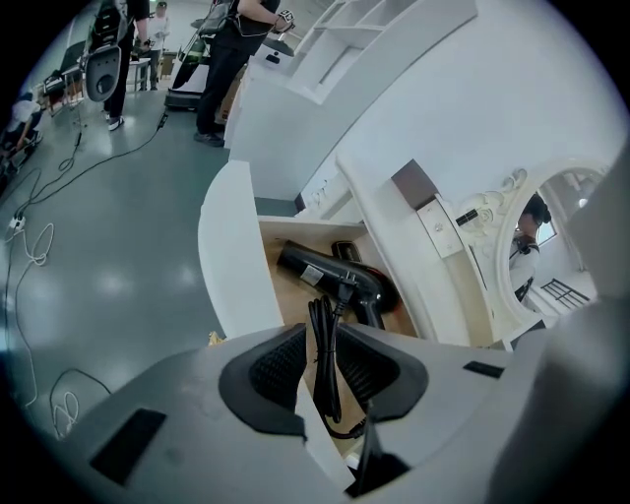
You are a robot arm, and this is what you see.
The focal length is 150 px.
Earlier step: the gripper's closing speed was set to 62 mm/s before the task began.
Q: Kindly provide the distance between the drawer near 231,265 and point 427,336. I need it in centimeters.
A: 27.3
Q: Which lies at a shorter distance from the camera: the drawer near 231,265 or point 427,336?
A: drawer near 231,265
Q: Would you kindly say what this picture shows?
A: It shows a gripper's view of a black hair dryer in the open drawer of a white dressing table, with people in the background.
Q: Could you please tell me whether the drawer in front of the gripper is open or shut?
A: The drawer is open.
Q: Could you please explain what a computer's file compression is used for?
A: File compression makes files smaller so they take up less storage and are quicker to send.
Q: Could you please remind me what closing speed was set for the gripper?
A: 62 mm/s
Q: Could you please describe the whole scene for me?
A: A gripper with two dark, textured fingers is reaching into an open drawer of a white dressing table that holds a black hair dryer and its cord. An oval mirror with an ornate white frame stands on the right. Several people are in the room behind, and cables lie across the greenish floor.
